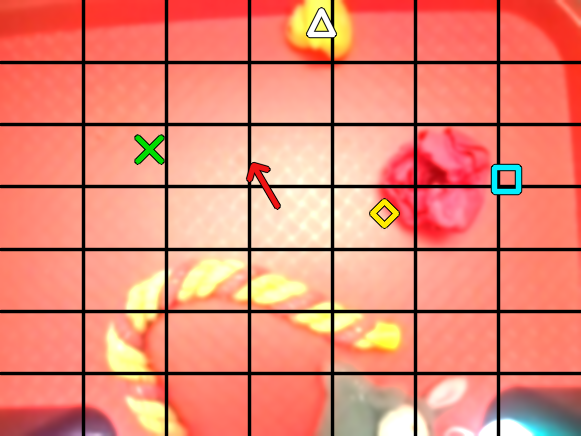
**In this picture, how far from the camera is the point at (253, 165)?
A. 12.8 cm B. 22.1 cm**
B

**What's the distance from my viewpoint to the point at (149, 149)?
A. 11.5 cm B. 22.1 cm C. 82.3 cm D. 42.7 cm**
B

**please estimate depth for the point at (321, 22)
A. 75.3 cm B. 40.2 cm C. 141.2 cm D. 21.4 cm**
D

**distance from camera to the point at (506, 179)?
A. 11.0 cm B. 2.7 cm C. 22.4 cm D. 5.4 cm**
C

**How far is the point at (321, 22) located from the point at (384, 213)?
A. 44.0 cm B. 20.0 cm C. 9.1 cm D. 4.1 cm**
C

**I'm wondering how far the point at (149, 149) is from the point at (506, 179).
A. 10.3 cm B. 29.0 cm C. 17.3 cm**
C

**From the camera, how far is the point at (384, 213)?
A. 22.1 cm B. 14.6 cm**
A

